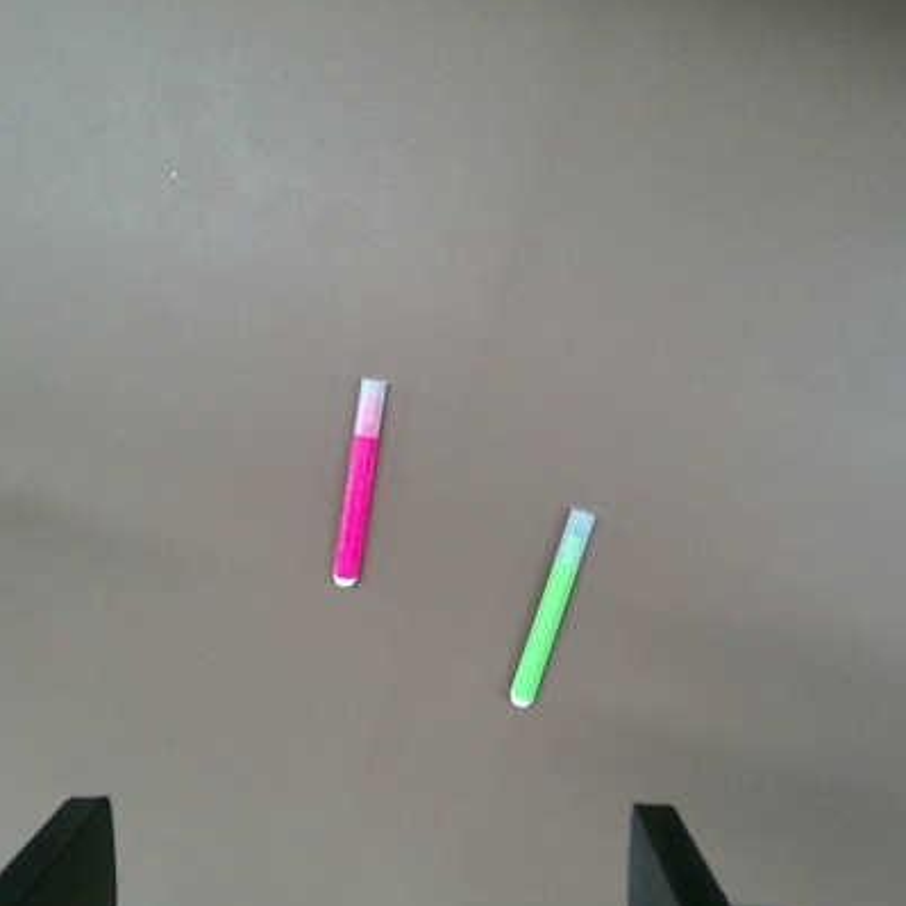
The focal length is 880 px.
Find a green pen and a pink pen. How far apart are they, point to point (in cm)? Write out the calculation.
Green pen: pixel (577, 530), depth ≈ 54.5 cm
Pink pen: pixel (371, 393), depth ≈ 54.7 cm
Gap across the image ≈ 15.3 cm
Depth gap = 54.7 − 54.5 = 0.2 cm
Straight-line distance = √(gap across the image² + depth gap²) = √(15.3² + 0.2²) = 15.3 cm
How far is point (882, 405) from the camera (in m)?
0.52
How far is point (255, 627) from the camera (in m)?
0.58
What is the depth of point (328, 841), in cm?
60.3
